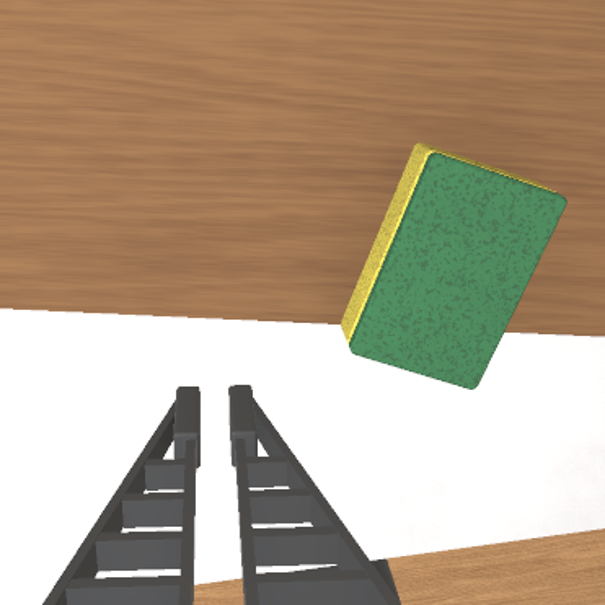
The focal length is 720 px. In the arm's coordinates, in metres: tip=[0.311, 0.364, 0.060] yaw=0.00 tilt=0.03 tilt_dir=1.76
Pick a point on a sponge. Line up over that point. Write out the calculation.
Sponge: pixel (449, 266)
Spot straight below the gripper: (212, 210)
Error right in the image ~ 0.092 m
Error up in the image ~ -0.017 m
Image right, in the arm's axes = (cos(yaw), sin(yaw)) = (cos(0.00), sin(0.00)) = (1.000, 0.000)
Image up, in the arm's axes = (-sin(yaw), cos(yaw)) = (0.000, 1.000)
Move = error right * image right + error up * image up = 0.092 * (1.000, 0.000) + (-0.017) * (0.000, 1.000) = (0.092, -0.017) m
Target = tip + move = (0.311, 0.364) + (0.092, -0.017) = (0.403, 0.347) m
Distance to move = sqrt(0.092**2 + (-0.017)**2) = 0.094 m
Already lined up (within 0.02 m)? 0.094 >= 0.02, so no
